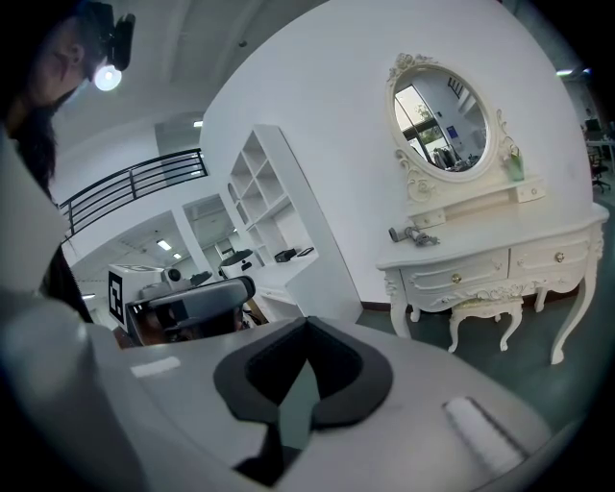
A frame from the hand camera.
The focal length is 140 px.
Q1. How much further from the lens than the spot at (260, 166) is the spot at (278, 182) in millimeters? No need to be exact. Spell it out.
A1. One hundred eighty-six millimetres

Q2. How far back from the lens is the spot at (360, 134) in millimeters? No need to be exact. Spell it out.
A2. Seven hundred sixteen millimetres

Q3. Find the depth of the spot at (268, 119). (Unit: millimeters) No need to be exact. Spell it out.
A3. One thousand seventy-three millimetres

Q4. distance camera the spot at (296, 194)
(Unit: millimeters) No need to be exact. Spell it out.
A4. One thousand thirty-five millimetres

